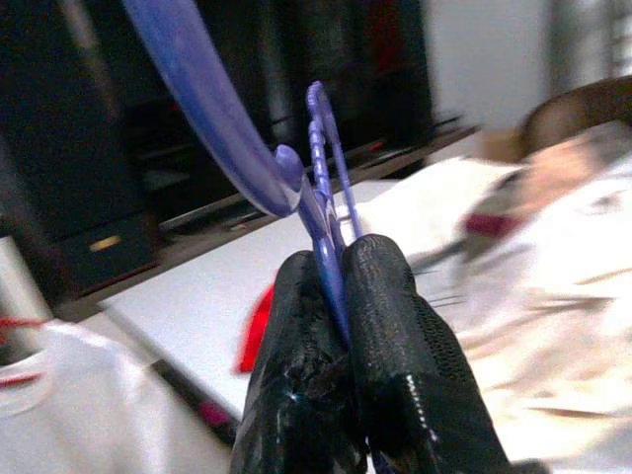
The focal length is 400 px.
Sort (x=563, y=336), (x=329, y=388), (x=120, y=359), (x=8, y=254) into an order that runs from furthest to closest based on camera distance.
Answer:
(x=8, y=254), (x=120, y=359), (x=563, y=336), (x=329, y=388)

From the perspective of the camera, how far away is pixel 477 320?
1.022ft

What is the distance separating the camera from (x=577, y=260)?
0.286 meters

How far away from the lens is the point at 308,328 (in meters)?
0.067

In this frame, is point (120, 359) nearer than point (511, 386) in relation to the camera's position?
No

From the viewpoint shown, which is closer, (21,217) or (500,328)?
(500,328)

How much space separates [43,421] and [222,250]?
0.409 m

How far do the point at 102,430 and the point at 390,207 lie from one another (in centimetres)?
40.9

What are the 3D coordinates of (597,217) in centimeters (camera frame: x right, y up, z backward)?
(21.0, 1.2, -29.8)

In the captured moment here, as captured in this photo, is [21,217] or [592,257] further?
[21,217]

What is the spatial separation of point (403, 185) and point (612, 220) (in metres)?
0.221

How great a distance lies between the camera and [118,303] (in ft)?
2.225

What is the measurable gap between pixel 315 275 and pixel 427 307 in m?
0.023

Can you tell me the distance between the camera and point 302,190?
0.073 m

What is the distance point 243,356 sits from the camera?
1.345ft

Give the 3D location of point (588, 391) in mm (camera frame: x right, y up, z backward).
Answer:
(179, -105, -263)

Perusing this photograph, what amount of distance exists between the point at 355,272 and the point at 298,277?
1.2 cm

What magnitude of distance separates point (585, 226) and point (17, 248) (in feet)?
3.783

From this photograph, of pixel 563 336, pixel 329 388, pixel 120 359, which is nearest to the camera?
pixel 329 388

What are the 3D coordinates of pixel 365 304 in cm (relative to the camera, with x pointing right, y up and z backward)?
(0.8, -1.2, -6.8)

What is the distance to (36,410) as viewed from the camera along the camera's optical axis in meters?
0.448

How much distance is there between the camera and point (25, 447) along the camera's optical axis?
1.513 feet

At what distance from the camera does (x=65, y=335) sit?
41.8cm
